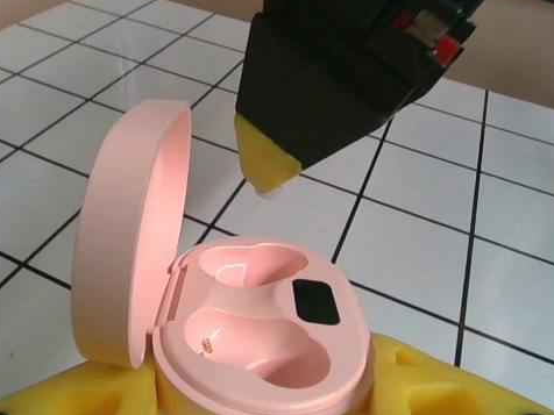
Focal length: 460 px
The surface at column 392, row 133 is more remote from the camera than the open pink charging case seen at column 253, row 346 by 42.7 cm.
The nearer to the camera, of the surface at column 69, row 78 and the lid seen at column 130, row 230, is the lid seen at column 130, row 230.
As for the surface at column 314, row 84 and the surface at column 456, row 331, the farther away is the surface at column 456, row 331.
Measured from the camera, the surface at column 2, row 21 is 58.3 cm away.
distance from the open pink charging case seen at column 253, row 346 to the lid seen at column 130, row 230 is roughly 3.2 cm
